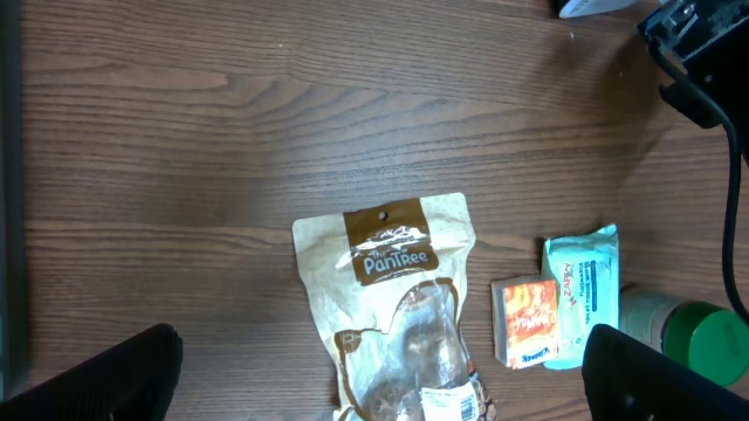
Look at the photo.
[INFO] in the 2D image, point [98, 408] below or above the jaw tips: Below.
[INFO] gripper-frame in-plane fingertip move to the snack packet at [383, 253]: 0.7 cm to the right and 9.5 cm down.
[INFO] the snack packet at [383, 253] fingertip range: 21.5 cm.
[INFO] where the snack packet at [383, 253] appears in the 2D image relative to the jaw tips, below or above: Above.
